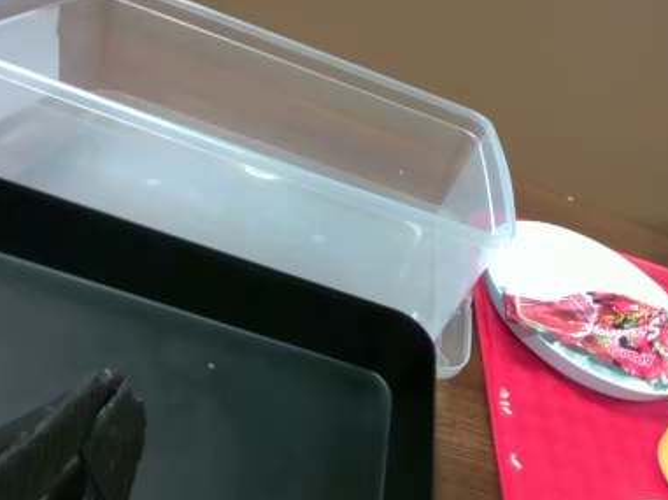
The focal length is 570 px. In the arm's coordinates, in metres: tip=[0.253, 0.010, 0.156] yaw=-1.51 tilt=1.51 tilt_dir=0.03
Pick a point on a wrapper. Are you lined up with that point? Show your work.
Wrapper: pixel (598, 321)
Spot straight below the gripper: below the picture
Error right in the picture ≈ 0.185 m
Error up in the picture ≈ 0.229 m
Picture right, in the arm's axes = (cos(yaw), sin(yaw)) = (cos(-1.51), sin(-1.51)) = (0.061, -0.998)
Picture up, in the arm's axes = (-sin(yaw), cos(yaw)) = (0.998, 0.061)
Move = error right × picture right + error up × picture up = 0.185 × (0.061, -0.998) + 0.229 × (0.998, 0.061) = (0.240, -0.171) m
New position = tip + move = (0.253, 0.010) + (0.240, -0.171) = (0.493, -0.161) m
Distance to move = √(0.240² + (-0.171)²) = 0.295 m
Lined up (within 0.02 m)? 0.295 ≥ 0.02, so no
